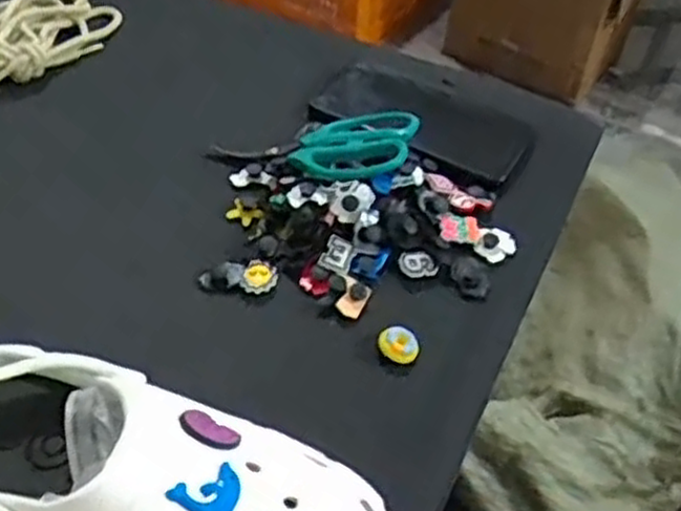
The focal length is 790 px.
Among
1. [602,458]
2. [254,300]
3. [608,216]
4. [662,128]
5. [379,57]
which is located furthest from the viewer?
[662,128]

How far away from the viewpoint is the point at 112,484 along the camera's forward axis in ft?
0.951

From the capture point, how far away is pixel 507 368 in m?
1.207

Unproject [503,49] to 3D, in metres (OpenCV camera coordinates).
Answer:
(0.369, -0.467, 1.788)

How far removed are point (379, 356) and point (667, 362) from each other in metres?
0.722

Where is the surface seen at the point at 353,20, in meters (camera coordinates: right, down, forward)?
(0.032, -0.586, 1.971)

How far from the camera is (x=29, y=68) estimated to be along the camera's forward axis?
2.024 feet

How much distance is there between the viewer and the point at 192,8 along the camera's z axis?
2.386ft

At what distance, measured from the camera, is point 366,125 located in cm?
57.3

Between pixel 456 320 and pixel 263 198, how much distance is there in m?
0.164

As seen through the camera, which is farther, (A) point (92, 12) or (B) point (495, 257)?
(A) point (92, 12)

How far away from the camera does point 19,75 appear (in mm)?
617

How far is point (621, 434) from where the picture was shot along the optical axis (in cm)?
103.3

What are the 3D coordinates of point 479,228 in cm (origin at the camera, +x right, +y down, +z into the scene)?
(9.3, -1.8, 53.0)

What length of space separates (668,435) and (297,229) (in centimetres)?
74.2

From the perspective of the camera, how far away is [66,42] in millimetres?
654

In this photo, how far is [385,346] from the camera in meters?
0.466

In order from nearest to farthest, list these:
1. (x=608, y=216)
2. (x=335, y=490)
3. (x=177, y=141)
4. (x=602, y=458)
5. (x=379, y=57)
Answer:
(x=335, y=490) → (x=379, y=57) → (x=177, y=141) → (x=602, y=458) → (x=608, y=216)

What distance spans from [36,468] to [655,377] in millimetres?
898

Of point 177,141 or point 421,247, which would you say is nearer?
point 421,247

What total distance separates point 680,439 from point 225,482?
878 millimetres

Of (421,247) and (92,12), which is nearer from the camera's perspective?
(421,247)

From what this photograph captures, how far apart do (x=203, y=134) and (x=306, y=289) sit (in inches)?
14.40
